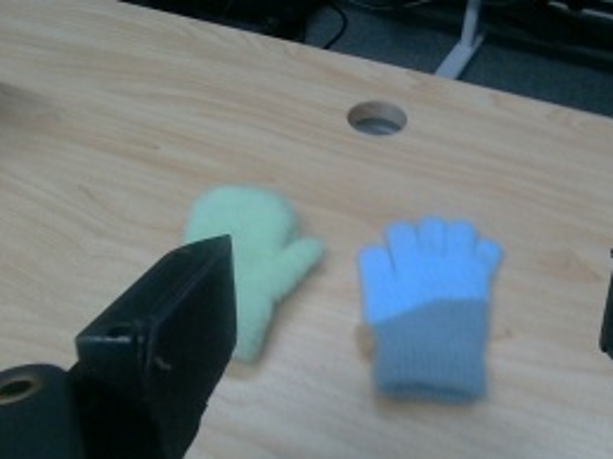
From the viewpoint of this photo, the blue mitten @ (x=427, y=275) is 31 centimeters away.
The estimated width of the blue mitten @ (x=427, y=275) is 7 centimeters.
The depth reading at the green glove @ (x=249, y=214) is 31 centimeters.
